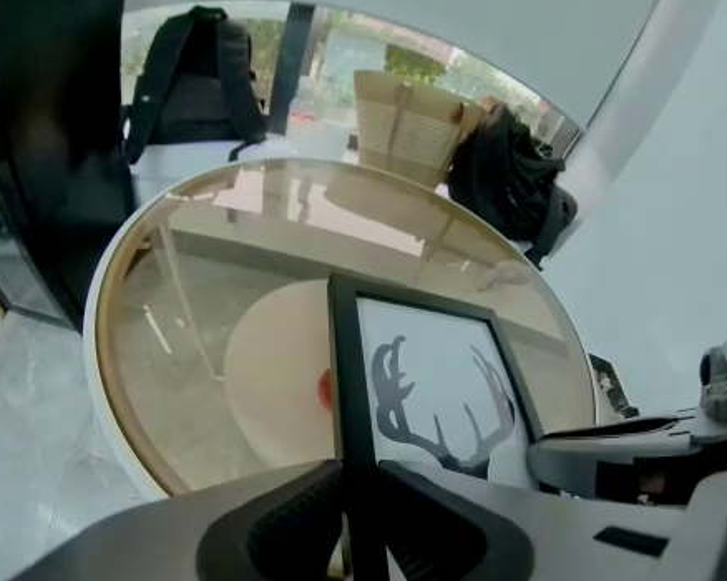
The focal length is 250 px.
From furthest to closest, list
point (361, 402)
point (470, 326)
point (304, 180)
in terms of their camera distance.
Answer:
1. point (304, 180)
2. point (470, 326)
3. point (361, 402)

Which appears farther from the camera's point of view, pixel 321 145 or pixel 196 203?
pixel 321 145

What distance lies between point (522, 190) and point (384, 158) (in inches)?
13.55

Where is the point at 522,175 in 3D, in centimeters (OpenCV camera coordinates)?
(36.9, -28.5, 53.1)

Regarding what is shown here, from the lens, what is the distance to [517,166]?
52.2 cm

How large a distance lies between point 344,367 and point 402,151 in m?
0.64

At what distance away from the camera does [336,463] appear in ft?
0.28

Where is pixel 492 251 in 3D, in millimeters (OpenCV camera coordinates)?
(254, -84, 476)

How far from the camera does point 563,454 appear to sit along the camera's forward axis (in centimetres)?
9.2

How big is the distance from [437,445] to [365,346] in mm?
65

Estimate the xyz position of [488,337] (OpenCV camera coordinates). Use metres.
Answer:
(0.085, 0.030, 0.157)

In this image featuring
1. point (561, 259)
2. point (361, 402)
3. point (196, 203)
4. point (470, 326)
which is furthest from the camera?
point (561, 259)

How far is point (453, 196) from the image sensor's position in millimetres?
695

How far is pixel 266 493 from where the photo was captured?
0.06 meters

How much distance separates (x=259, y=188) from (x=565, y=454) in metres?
0.48

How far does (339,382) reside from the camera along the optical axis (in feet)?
0.36

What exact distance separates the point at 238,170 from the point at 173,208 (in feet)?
0.42

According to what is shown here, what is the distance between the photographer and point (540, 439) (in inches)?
4.89

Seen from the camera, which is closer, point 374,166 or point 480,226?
point 480,226

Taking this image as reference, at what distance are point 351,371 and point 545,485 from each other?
144 mm

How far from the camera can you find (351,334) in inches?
4.83

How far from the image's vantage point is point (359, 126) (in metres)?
0.62

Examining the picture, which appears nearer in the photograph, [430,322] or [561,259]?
[430,322]
